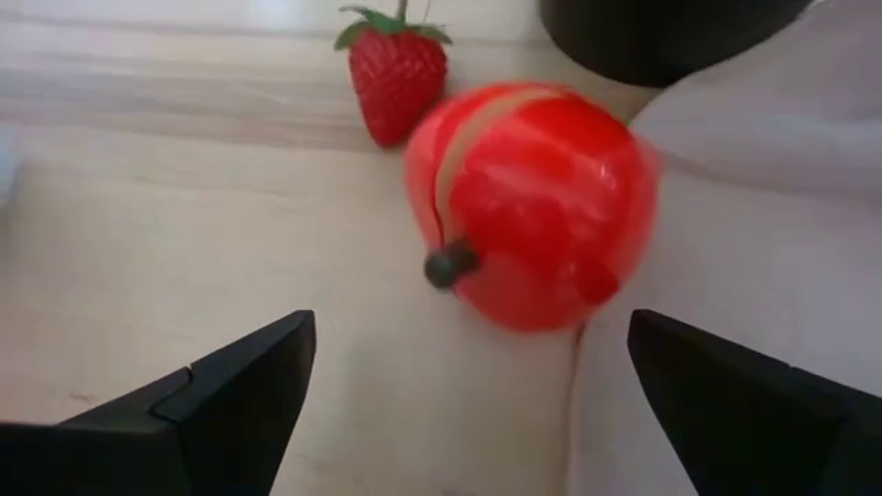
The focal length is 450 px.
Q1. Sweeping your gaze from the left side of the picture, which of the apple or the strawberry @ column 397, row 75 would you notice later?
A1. the apple

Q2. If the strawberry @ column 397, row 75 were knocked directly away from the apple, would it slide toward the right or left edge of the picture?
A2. left

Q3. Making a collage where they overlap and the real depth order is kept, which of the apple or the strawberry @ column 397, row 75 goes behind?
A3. the strawberry

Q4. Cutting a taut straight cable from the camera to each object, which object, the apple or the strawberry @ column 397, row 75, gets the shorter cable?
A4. the apple

